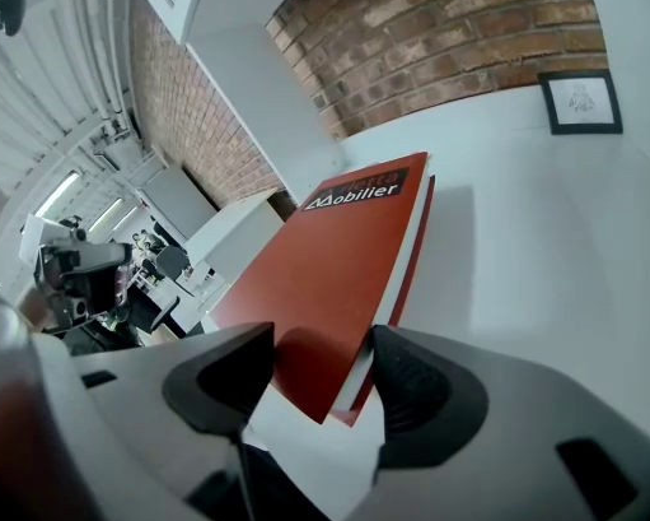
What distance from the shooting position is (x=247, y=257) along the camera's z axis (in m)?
0.992

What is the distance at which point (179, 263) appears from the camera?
7.078ft

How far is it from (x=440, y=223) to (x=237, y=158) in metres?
1.249

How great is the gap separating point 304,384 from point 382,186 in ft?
0.483

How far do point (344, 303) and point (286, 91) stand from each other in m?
0.556

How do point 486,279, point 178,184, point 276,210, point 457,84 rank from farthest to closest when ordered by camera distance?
point 178,184, point 276,210, point 457,84, point 486,279

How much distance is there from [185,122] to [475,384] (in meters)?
1.819

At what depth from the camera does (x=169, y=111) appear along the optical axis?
1.029 m

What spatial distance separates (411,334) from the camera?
75 mm

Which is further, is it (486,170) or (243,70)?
(243,70)

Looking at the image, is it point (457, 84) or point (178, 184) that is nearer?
point (457, 84)

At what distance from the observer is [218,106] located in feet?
2.464

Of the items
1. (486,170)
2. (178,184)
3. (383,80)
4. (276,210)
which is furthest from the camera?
(178,184)

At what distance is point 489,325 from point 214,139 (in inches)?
58.91

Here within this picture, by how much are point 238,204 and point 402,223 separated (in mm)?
1482

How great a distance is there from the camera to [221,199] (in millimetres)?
1845

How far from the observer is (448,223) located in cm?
20.8

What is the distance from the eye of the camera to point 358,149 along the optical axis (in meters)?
0.500

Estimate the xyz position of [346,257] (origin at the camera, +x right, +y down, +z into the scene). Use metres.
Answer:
(0.014, -0.002, 0.126)

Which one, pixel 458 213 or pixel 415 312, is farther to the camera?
pixel 458 213

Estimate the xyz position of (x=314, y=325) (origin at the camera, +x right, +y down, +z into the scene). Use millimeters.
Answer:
(-6, 38, 111)

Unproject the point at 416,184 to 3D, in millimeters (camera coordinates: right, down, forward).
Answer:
(70, -57, 132)

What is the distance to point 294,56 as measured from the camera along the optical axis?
402 mm
